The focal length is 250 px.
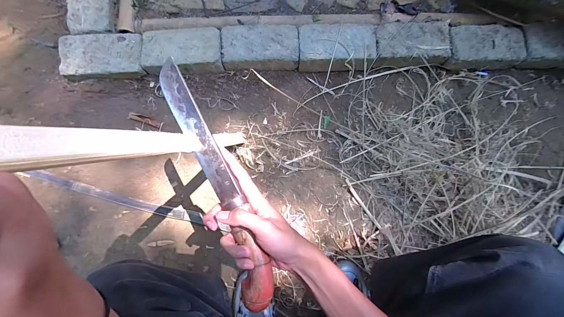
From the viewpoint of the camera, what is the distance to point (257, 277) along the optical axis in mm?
306

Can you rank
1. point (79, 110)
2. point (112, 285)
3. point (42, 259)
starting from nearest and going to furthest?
point (42, 259), point (112, 285), point (79, 110)

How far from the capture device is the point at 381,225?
25.75 inches

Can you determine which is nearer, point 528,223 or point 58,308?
point 58,308

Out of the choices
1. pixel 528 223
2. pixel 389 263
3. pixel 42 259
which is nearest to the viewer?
pixel 42 259

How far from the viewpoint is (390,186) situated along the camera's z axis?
0.679 m

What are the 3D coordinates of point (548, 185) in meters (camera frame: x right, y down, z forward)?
(0.718, 0.072, 0.682)

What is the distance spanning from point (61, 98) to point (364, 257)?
917mm

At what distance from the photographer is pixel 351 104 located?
2.393 ft

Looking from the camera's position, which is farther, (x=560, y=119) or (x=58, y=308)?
(x=560, y=119)

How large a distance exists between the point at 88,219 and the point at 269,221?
0.616 meters

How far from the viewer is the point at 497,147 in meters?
0.665

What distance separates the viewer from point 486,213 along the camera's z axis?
0.617m

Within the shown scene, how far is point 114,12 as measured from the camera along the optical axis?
2.302 feet

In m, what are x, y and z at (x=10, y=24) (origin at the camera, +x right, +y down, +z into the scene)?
(-0.802, -0.397, 0.748)

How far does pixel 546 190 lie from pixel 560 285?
1.974 feet

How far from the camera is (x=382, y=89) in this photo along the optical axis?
0.742 metres

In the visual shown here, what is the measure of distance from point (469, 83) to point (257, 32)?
629mm

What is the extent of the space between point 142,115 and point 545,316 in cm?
85.0

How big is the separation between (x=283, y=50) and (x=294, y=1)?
17.0cm

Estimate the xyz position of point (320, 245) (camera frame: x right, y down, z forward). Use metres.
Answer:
(0.099, 0.225, 0.659)

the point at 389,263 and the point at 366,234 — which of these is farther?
the point at 366,234

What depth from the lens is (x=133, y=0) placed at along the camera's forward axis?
2.358 feet
